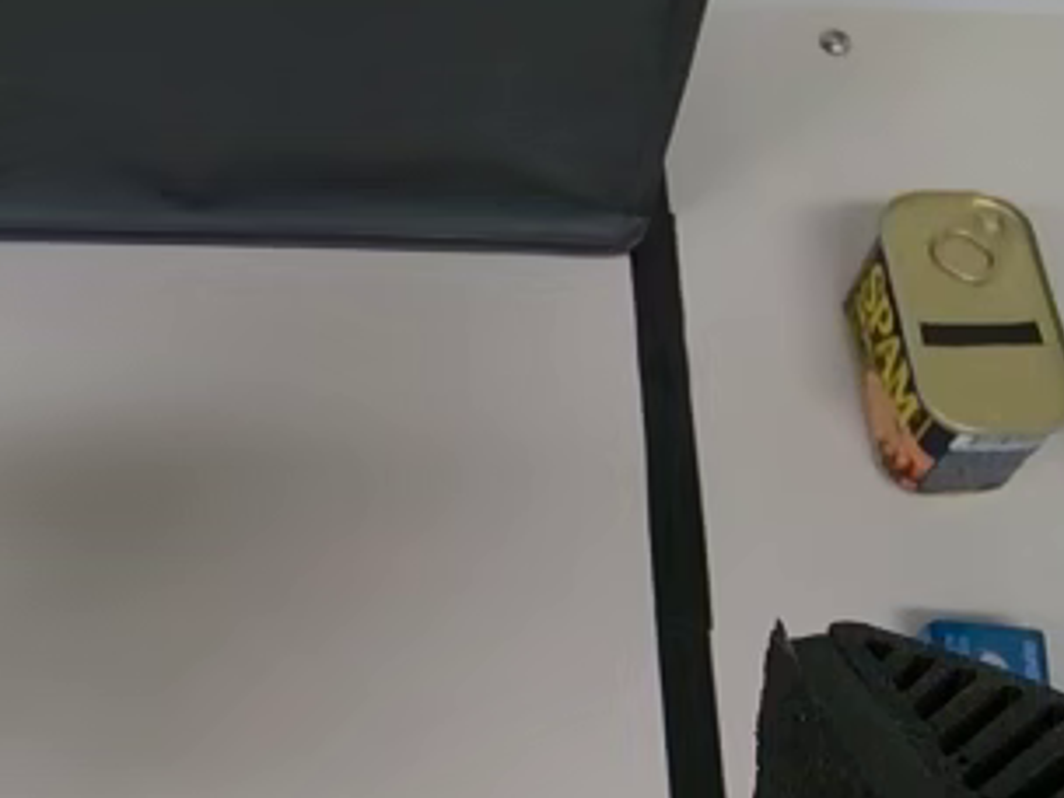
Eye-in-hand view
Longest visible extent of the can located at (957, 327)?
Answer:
0.111 metres.
